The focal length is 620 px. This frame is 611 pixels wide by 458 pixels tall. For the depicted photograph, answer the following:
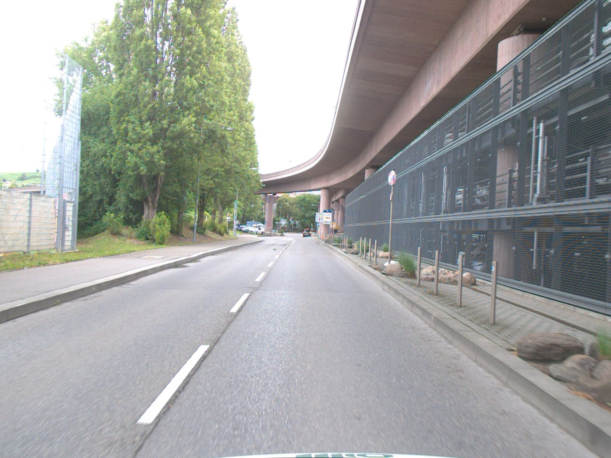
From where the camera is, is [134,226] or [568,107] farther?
[134,226]

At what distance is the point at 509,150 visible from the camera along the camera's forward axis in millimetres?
19480

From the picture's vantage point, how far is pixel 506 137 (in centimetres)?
1729

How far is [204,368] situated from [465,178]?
16.6 m

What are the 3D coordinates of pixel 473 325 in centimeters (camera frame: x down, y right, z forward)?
(131, 239, 872)

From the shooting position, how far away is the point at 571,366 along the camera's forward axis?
584cm

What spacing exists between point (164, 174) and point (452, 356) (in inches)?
1223

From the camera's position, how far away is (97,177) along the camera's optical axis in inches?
1658

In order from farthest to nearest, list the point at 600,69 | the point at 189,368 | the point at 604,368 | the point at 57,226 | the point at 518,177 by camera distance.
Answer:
1. the point at 57,226
2. the point at 518,177
3. the point at 600,69
4. the point at 189,368
5. the point at 604,368

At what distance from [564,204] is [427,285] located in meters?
3.71

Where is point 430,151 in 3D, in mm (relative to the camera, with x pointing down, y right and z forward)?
(-3371, 5695, 28052)

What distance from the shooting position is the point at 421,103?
3453 centimetres

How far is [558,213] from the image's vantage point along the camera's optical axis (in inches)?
523

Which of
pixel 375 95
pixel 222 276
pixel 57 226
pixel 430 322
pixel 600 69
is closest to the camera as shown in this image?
pixel 430 322

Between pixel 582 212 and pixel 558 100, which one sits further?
pixel 558 100

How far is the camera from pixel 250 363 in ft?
22.6

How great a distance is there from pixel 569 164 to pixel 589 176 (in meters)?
1.10

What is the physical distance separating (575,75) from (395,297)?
5.81 m

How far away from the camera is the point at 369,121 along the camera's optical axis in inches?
2156

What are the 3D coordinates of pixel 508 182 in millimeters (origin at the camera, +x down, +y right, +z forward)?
(-1219, 5570, 16861)

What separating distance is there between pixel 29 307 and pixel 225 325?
10.8 feet

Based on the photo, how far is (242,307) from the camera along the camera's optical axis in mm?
11678

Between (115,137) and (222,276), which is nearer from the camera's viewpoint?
(222,276)
